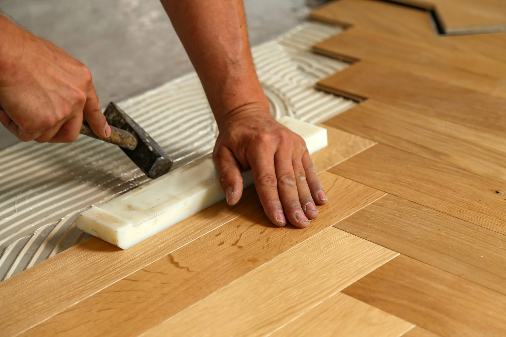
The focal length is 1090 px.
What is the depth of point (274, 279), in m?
1.253
